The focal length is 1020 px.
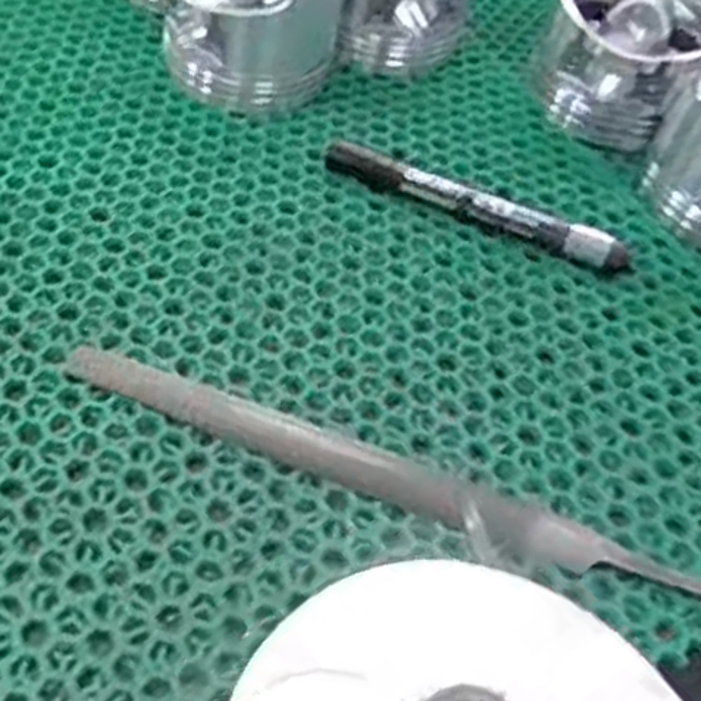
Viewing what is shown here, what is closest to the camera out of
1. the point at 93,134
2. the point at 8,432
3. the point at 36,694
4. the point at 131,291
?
the point at 36,694

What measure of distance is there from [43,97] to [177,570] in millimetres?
263

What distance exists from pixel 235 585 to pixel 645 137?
31.7cm

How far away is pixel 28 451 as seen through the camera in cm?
36.1

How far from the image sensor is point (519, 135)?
1.747 feet

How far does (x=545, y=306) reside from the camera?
453 mm

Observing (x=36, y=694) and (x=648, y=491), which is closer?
(x=36, y=694)

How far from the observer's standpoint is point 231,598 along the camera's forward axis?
0.342 m

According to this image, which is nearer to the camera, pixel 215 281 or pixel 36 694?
pixel 36 694

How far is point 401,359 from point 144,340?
0.341 feet

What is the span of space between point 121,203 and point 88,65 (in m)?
0.108

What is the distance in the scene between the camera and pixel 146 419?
37.9cm

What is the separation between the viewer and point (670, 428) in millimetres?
420

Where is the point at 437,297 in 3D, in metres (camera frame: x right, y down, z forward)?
(0.036, -0.023, 0.446)

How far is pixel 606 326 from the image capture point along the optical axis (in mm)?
450

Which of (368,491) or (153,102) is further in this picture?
(153,102)

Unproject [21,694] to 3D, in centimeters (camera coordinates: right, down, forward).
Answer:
(-10.0, 10.5, 30.9)

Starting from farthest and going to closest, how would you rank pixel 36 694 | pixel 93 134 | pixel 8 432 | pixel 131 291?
pixel 93 134
pixel 131 291
pixel 8 432
pixel 36 694

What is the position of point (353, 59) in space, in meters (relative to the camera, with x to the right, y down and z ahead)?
(0.001, -0.157, 0.548)

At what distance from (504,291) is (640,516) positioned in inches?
4.47

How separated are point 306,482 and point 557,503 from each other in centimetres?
9.3

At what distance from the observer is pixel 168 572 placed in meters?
0.343

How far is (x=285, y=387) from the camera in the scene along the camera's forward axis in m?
0.400
